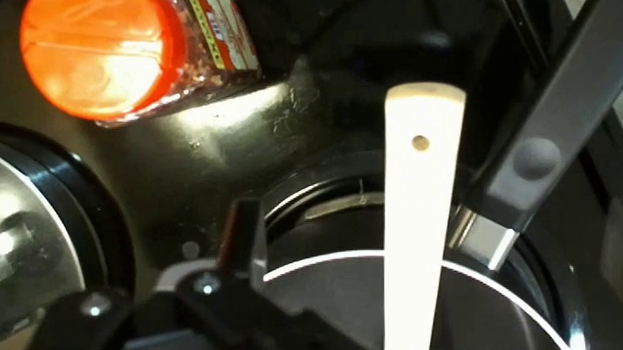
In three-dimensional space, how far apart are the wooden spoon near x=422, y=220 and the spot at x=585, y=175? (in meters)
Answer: 0.168 m.
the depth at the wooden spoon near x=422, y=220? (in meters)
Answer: 0.239 m.
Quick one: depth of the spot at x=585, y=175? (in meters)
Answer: 0.360 m.
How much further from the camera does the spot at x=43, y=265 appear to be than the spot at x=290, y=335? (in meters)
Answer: 0.275 m.
